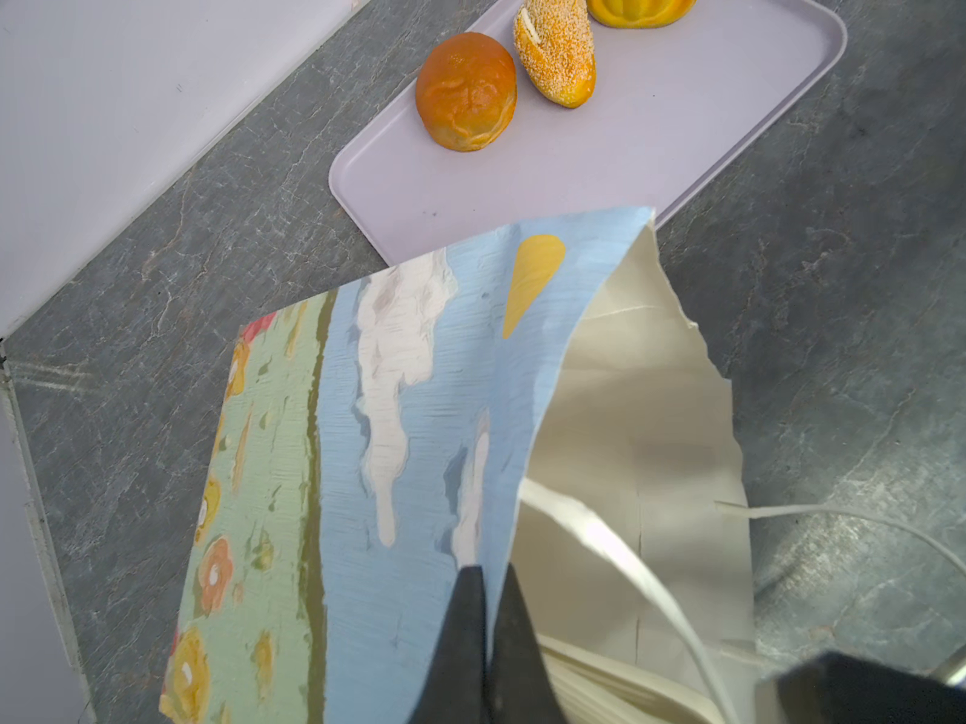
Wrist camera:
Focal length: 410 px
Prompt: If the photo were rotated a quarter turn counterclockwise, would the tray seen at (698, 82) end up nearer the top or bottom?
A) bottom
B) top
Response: B

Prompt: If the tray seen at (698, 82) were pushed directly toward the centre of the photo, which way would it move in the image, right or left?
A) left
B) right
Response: A

